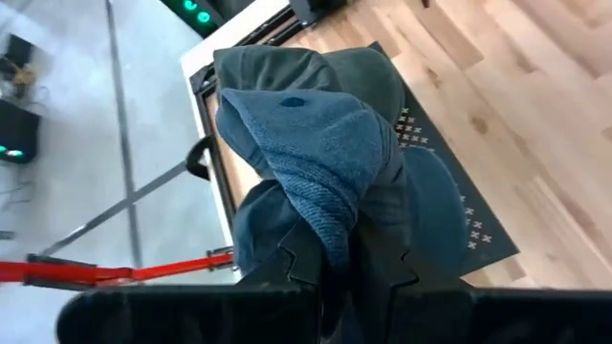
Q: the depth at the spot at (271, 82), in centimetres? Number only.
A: 34.8
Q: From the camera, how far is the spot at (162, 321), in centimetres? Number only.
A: 3.5
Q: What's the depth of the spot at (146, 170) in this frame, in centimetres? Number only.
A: 212.5
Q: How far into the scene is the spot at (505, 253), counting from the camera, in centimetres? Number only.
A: 30.5
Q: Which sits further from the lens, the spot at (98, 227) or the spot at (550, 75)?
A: spot at (98, 227)
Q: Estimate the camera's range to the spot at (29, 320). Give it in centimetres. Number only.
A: 224.8
